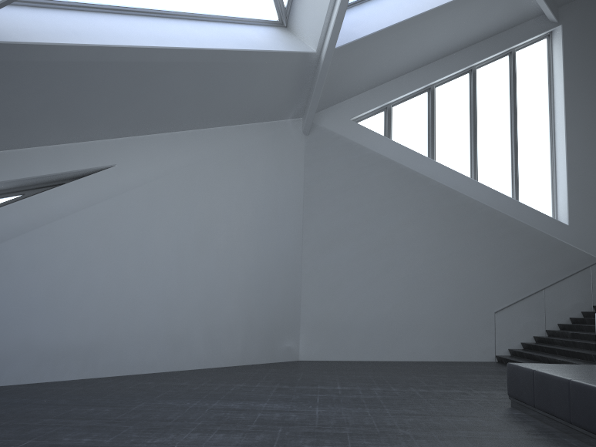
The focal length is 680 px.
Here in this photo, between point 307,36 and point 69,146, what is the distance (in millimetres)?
6266

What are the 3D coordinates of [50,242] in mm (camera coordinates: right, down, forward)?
(-3889, 294, 10843)

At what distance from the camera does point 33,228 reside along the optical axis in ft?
34.8

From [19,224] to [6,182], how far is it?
27.1 inches

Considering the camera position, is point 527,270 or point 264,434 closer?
point 264,434

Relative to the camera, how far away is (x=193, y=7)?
13.0 meters

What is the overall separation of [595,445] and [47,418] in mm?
5492

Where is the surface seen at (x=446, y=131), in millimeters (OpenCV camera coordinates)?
(4142, -2565, 18882)

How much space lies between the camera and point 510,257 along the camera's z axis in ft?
59.8

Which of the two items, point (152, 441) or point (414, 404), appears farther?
point (414, 404)

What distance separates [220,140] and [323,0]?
12.1 feet

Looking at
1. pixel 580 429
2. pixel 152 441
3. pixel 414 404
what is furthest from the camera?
pixel 414 404

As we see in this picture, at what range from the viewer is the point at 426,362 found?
16.9m

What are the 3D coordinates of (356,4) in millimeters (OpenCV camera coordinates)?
(1426, -5335, 16457)

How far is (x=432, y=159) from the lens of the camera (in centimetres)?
1801

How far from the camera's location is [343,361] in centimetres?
1671

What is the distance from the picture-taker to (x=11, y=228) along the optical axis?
10.3 meters

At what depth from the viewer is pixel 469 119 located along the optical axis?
19.1 m

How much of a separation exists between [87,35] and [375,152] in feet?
29.2

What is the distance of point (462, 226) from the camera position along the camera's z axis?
1798 centimetres

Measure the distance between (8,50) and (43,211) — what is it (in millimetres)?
2632

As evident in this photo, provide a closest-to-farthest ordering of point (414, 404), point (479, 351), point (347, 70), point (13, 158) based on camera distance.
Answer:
point (414, 404), point (13, 158), point (347, 70), point (479, 351)

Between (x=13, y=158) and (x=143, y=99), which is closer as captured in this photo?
(x=13, y=158)
